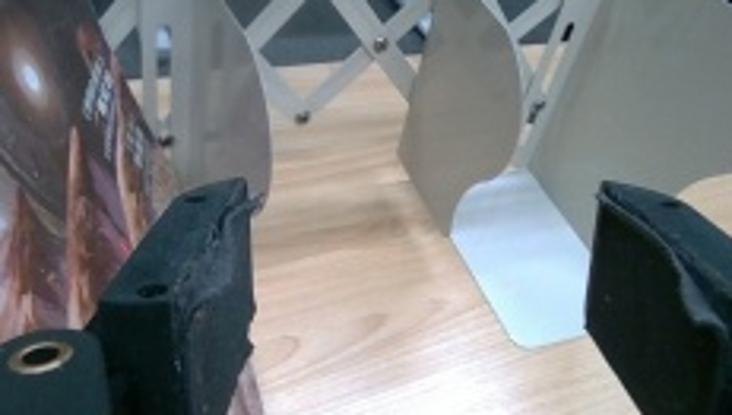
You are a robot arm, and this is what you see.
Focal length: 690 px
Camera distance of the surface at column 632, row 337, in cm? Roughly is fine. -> 9
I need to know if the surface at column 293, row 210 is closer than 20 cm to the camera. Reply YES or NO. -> NO
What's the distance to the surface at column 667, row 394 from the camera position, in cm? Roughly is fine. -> 8
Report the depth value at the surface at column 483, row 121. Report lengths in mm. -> 339
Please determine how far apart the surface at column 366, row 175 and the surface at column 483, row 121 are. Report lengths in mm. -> 127
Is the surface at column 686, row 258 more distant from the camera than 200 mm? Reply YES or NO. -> NO
